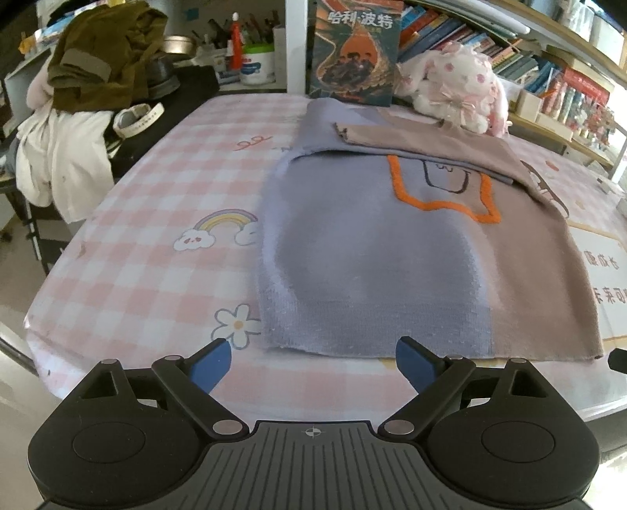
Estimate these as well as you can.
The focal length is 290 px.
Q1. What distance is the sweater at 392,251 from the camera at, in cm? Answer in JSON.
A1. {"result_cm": 24.0}

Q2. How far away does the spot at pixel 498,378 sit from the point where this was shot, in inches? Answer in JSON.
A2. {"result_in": 3.1}

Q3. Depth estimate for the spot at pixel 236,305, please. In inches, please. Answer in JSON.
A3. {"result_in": 8.5}

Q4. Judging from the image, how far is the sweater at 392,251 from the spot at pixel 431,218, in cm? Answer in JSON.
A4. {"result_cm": 6.7}

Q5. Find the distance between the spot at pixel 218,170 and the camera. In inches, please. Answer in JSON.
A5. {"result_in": 13.2}

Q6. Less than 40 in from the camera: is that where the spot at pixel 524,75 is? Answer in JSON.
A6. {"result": true}

